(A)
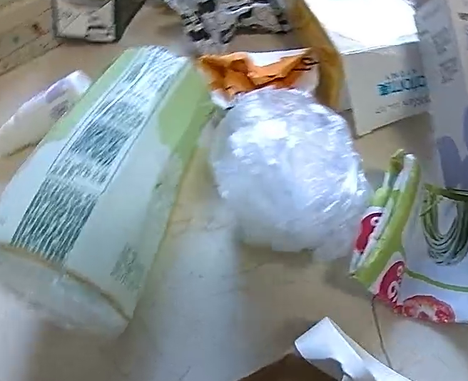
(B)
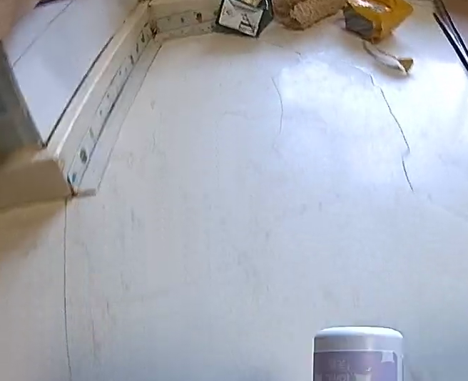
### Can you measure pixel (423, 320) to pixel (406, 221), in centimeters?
Roughly 7.2 centimetres.

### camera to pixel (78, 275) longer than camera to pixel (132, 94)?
No

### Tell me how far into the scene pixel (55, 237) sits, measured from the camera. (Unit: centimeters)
I'd say 29.5 centimetres.

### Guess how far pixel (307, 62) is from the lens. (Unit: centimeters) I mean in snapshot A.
It's about 21.1 centimetres away.

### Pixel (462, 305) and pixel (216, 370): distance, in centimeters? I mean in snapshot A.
About 10.0 centimetres, straight-line.

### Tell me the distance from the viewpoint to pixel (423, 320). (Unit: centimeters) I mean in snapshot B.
Pixel (423, 320) sits about 21.6 centimetres away.

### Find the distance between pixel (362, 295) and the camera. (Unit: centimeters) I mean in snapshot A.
16.1 centimetres or so.

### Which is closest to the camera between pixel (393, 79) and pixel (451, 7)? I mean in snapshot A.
That would be pixel (451, 7).

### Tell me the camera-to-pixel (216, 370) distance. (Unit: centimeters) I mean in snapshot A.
The depth is 15.6 centimetres.

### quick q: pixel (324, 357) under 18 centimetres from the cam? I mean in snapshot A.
Yes

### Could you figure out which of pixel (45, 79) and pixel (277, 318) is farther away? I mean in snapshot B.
Pixel (45, 79) sits farther back.

